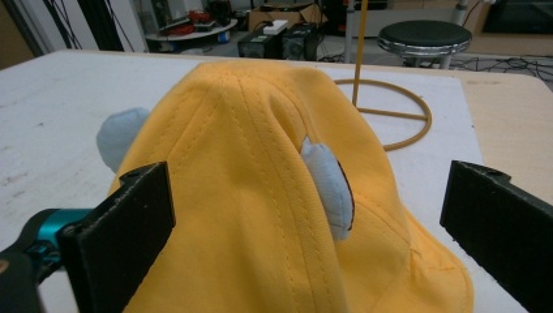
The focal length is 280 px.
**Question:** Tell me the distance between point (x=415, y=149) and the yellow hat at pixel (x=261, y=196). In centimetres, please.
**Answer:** 20.8 cm

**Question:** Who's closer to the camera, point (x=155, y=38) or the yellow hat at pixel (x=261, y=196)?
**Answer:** the yellow hat at pixel (x=261, y=196)

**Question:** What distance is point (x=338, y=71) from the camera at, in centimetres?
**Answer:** 40.9 cm

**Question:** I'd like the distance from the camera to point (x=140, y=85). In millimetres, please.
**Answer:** 430 mm

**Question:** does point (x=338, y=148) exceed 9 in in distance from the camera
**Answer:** nope

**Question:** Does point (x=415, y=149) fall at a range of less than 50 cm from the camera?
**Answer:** yep

